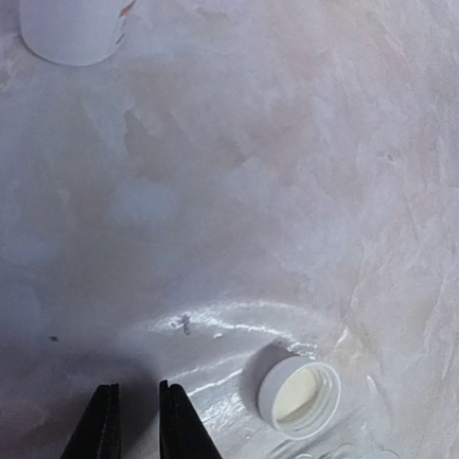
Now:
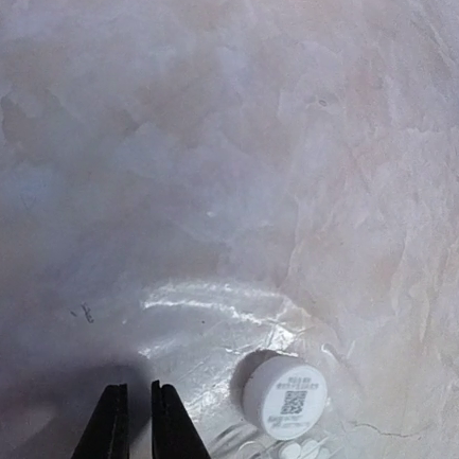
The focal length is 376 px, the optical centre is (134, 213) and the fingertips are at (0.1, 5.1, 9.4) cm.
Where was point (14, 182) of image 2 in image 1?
[132, 195]
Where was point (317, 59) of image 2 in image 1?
[388, 117]
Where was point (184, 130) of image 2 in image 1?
[283, 169]
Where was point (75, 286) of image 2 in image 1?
[178, 300]
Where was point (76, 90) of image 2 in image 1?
[194, 116]
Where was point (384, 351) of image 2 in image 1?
[413, 384]
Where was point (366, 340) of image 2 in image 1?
[401, 373]
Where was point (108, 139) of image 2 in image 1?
[220, 167]
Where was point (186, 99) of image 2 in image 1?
[285, 140]
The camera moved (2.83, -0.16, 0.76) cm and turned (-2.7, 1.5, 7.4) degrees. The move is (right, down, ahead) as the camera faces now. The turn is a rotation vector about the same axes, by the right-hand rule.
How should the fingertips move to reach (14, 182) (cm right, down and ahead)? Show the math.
Match in image 1: (132, 195)
Lens distortion: small
With the camera's turn undone = (132, 195) rotated by (2.7, -1.5, -7.4) degrees = (119, 178)
Parallax in x = 119 - 14 = 105 px
Pixels from centre = 119 - 134 = -15 px
Depth = (focal length * move right - pixels from centre * move ahead) / parallax = (376 * 2.83 - (-15) * 0.76) / 105 = (1064.08 - (-11.4)) / 105 = 1075.48 / 105 = 10.2 cm
Right of the camera ~ -3.4 cm
Down from the camera ~ -0.9 cm
From the fingertips = (right, down, depth) - fingertips = (-3.4, -0.9, 10.2) - (0.1, 5.1, 9.4) = (-3.5, -6.0, 0.8) cm
Between the fingers? no
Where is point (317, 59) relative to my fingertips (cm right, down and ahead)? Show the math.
Match in image 1: (388, 117)
Lens distortion: too large to triangulate
Estimated depth ~ 12.5 cm
Right of the camera ~ 7.1 cm
Down from the camera ~ -5.9 cm
From the fingertips = (right, down, depth) - fingertips = (7.1, -5.9, 12.5) - (0.1, 5.1, 9.4) = (7.0, -11.0, 3.1) cm
Between the fingers? no
